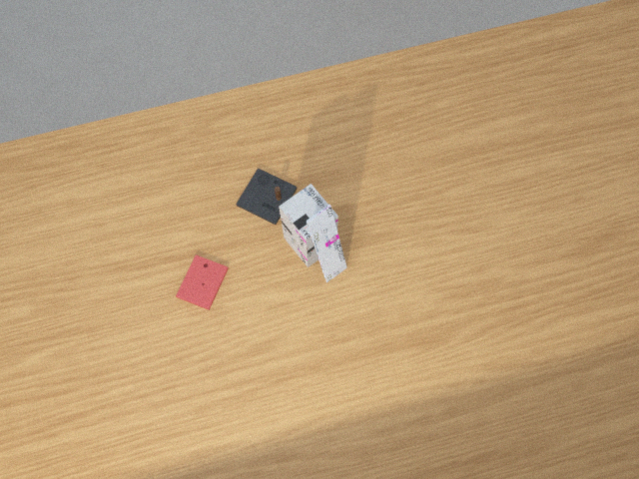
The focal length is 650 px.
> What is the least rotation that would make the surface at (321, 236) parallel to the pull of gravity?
15 deg
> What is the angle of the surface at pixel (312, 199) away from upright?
90 deg
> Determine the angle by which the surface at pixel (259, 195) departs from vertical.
90 deg
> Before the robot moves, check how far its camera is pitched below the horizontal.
70 deg
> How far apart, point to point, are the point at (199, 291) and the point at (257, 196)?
21 cm
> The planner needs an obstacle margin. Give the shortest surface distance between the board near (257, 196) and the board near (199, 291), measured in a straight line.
11 cm
